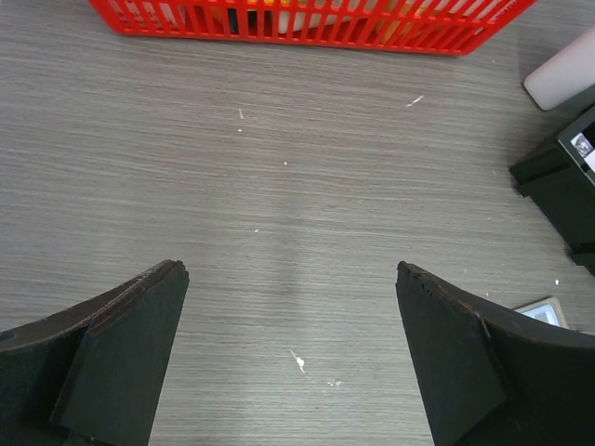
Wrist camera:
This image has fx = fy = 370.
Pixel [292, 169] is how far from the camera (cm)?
Estimated at 35.7cm.
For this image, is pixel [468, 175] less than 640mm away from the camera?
yes
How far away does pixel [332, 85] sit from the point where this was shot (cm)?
37.7cm.
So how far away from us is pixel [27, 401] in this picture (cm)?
About 6.2cm.
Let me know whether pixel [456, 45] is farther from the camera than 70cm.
no
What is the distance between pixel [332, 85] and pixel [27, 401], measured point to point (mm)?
About 369mm.
